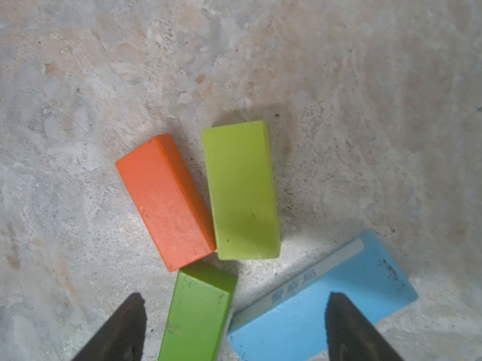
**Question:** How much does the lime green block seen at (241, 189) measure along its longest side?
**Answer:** Maybe 61 millimeters.

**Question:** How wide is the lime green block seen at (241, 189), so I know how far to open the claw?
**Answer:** About 31 millimeters, judging by the image.

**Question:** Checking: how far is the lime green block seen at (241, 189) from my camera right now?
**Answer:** I'd estimate 129 millimeters.

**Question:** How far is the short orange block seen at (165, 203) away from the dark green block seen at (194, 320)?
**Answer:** 60 millimeters or so.

